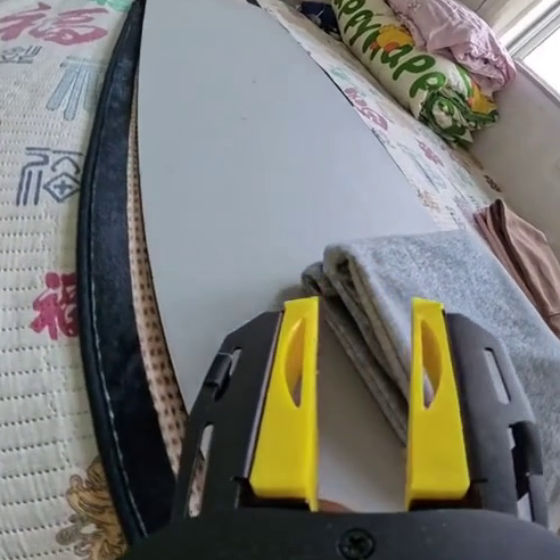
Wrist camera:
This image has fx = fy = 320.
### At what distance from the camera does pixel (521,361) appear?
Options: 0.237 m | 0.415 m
0.415 m

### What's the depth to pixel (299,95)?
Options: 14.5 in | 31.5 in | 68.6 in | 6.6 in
31.5 in

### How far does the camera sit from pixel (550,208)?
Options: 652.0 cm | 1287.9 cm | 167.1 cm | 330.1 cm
167.1 cm

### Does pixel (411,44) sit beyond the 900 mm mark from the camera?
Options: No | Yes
Yes

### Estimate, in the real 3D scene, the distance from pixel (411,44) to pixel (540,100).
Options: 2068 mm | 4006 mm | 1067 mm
1067 mm

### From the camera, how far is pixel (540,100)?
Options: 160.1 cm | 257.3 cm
160.1 cm

